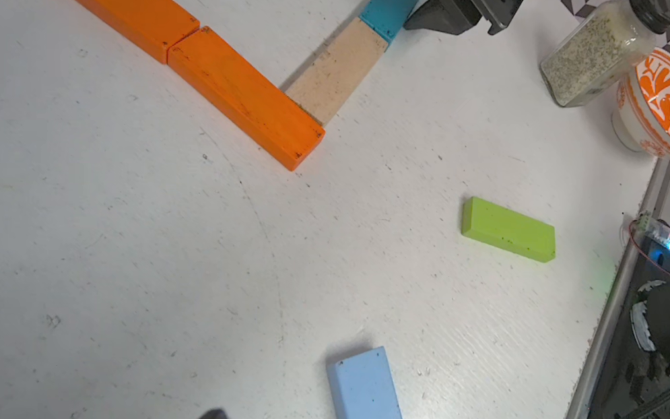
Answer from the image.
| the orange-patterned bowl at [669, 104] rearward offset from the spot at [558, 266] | 7.3 centimeters |
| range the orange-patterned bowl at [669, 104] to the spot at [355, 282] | 37.6 centimeters |
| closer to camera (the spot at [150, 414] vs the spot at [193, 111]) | the spot at [150, 414] |
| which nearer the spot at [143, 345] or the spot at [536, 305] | the spot at [143, 345] |
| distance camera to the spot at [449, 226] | 30.3 centimeters |
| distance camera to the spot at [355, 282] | 27.0 centimeters |
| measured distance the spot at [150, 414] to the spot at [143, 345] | 2.7 centimeters |
